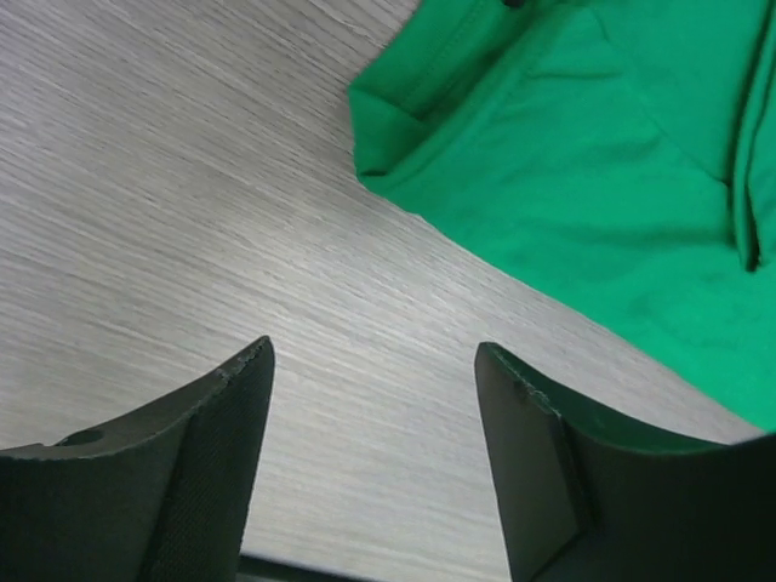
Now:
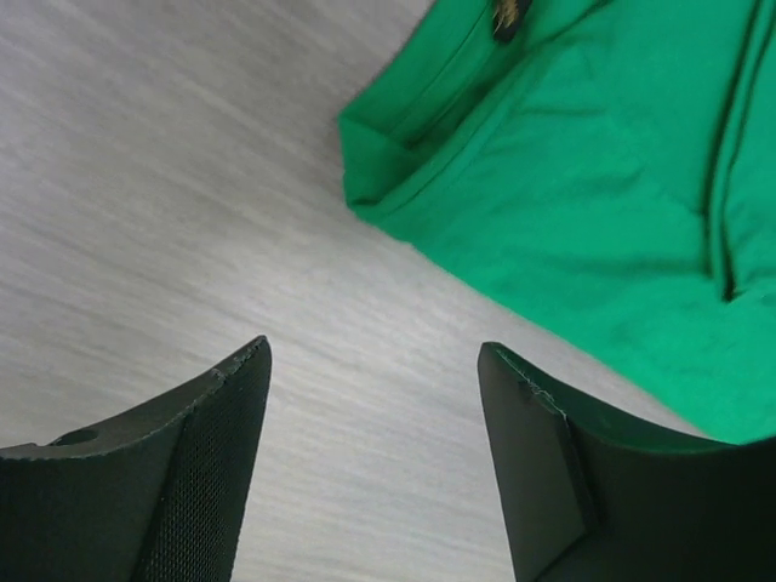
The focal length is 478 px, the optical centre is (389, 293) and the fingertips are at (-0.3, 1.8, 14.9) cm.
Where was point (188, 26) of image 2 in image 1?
[196, 0]
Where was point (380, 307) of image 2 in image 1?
[394, 281]
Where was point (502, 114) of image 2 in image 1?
[513, 80]
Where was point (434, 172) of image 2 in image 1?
[443, 142]
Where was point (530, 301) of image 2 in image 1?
[544, 273]
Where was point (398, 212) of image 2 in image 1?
[407, 183]
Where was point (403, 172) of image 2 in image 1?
[412, 143]
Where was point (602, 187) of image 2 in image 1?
[619, 153]
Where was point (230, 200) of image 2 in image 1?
[243, 175]
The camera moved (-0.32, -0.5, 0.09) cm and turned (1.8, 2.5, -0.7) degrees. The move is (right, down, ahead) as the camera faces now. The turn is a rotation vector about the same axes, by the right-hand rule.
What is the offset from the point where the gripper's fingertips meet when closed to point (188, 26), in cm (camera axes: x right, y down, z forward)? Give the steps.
Match in image 1: (196, 0)
Lens distortion: small, but there's too little parallax to triangulate reliably
Depth by eye ≈ 14.9 cm
Right of the camera ≈ -6.3 cm
Down from the camera ≈ -8.5 cm
Offset = (right, down, depth) - fingertips = (-6.3, -8.5, 14.9) - (-0.3, 1.8, 14.9) = (-6.0, -10.3, 0.0) cm
Would the fingertips close on that exact spot? no
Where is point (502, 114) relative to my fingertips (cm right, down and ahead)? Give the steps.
Match in image 1: (513, 80)
Lens distortion: small
With the camera's turn undone = (513, 80) rotated by (-1.8, -2.5, 0.7) degrees = (492, 101)
Disparity in y = 101 - 114 = -13 px
Pixels from centre = 101 - 293 = -192 px
Depth = (focal length · move down - pixels from centre · move ahead) / disparity = (478 · (-0.5) - (-192) · 0.09) / (-13) = (-239 - (-17.28)) / (-13) = -221.72 / (-13) = 17.1 cm
Right of the camera = (x - centre x) · depth / focal length = (502 - 389) · 17.1 / 478 = 4.0 cm
Down from the camera = (y - centre y) · depth / focal length = (114 - 293) · 17.1 / 478 = -6.4 cm
Offset = (right, down, depth) - fingertips = (4.0, -6.4, 17.1) - (-0.3, 1.8, 14.9) = (4.3, -8.2, 2.2) cm
Would the fingertips close on that exact spot? no
